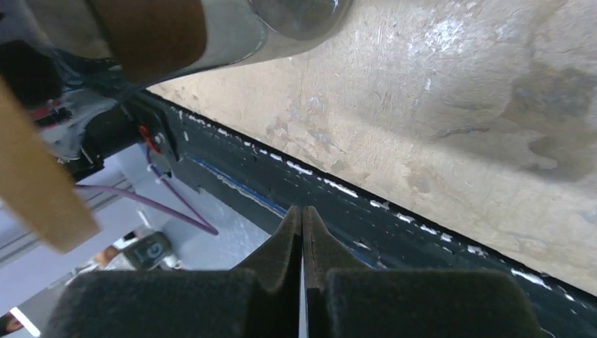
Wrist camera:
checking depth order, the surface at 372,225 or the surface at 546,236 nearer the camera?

The surface at 546,236

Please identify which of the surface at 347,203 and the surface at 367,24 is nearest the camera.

The surface at 367,24

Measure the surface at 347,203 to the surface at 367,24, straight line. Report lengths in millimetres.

~119 mm

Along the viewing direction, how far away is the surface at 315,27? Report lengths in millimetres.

~168 mm

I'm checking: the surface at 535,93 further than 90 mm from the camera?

Yes

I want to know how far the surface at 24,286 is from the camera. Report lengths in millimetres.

~734 mm

